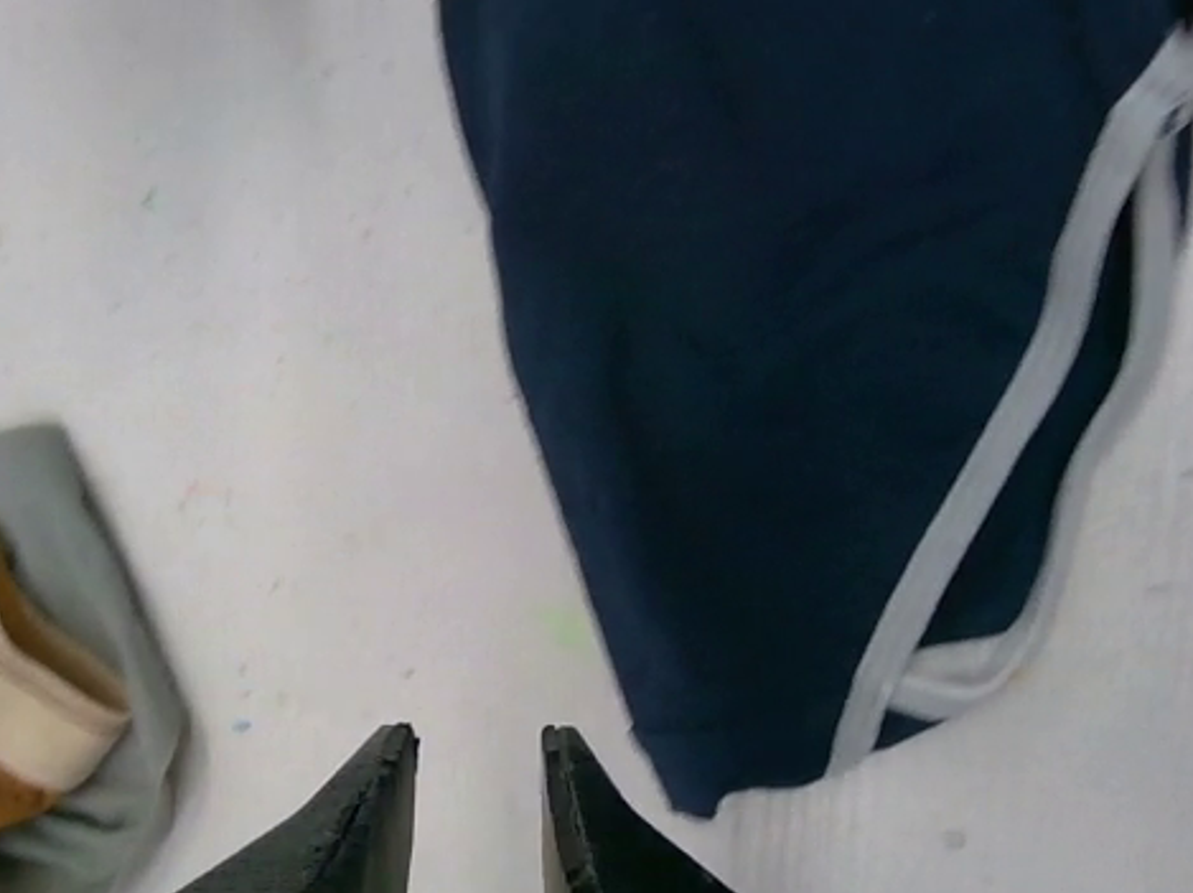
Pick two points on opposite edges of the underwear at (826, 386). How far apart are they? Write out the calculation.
Physical span ≈ 13.1 cm
Edge pixels: (520, 386), (1145, 386)
Span in the image = 1145 − 520 = 625 px
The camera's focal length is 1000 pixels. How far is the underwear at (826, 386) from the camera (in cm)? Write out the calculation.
Depth = focal length × physical span / span in the image = 1000 × 13.1 / 625 = 21.0 cm
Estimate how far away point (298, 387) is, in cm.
27.8
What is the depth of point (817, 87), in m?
0.20
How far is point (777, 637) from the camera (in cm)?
22.5
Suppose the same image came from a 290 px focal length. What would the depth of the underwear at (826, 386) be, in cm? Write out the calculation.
Depth = focal length × physical span / span in the image = 290 × 13.1 / 625 = 6.1 cm
